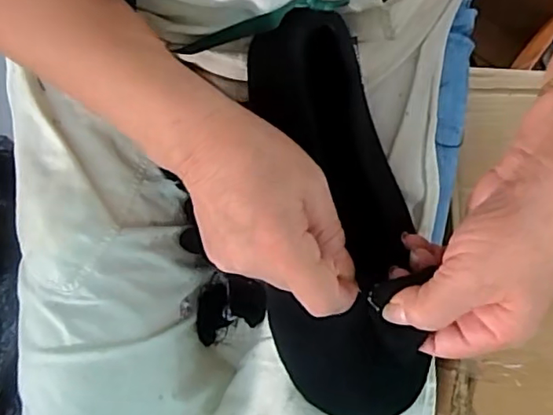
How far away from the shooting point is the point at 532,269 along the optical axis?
273 millimetres

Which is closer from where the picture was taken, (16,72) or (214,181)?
(214,181)

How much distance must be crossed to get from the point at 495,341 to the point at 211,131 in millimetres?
182

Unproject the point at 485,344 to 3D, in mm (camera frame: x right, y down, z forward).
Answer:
(108, 71, 295)

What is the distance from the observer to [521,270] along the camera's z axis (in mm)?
272

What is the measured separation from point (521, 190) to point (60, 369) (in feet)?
0.959

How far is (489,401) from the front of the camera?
51.8cm

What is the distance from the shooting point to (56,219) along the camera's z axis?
36.2 centimetres

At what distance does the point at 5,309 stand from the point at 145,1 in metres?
0.343

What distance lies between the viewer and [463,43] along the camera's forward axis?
0.453 m

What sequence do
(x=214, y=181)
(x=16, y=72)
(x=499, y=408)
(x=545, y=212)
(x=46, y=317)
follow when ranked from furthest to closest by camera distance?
(x=499, y=408)
(x=16, y=72)
(x=46, y=317)
(x=214, y=181)
(x=545, y=212)

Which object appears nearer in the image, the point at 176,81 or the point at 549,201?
the point at 549,201

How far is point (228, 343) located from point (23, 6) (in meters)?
0.266

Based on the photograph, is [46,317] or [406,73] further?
[406,73]

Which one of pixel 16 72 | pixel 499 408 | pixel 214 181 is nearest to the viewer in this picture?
pixel 214 181

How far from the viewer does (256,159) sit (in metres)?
0.294

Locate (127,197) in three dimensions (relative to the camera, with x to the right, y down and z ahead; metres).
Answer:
(-0.102, -0.007, 0.379)

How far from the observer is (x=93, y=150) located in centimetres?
38.0

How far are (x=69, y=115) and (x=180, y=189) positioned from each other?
0.303 ft

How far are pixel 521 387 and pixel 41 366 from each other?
40.8 cm

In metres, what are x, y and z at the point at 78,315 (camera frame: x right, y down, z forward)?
(-0.128, 0.070, 0.354)

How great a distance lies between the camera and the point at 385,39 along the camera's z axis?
37.7cm

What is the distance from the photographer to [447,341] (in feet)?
1.006
